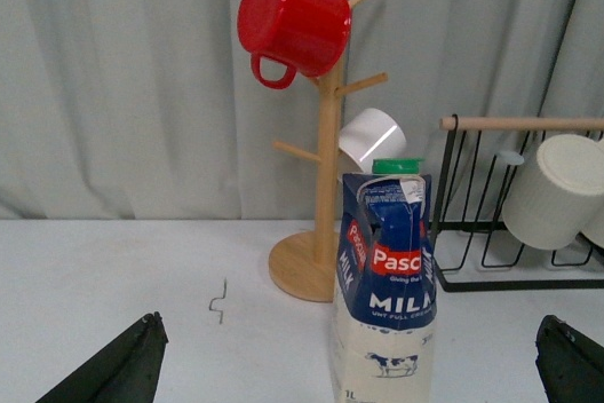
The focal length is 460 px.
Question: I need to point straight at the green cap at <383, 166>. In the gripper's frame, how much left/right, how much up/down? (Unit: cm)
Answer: 4.5 cm right, 4.8 cm down

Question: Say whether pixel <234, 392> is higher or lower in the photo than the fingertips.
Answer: lower

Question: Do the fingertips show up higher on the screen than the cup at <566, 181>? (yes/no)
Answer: no

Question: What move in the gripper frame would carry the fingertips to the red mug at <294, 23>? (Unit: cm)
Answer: 1.3 cm left, 2.7 cm up, 29.4 cm forward

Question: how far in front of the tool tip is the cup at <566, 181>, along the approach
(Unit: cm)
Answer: 29.7 cm

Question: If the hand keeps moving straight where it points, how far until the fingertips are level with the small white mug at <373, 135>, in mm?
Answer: 373 mm

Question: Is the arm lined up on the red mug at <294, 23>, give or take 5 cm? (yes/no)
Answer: yes

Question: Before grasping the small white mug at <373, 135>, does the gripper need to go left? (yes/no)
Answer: no

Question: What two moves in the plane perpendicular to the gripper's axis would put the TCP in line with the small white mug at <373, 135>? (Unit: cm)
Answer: 6.6 cm right, 8.9 cm down

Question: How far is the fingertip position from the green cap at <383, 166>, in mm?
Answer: 208 mm

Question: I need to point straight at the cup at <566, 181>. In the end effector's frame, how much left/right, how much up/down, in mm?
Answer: 233 mm right, 105 mm down

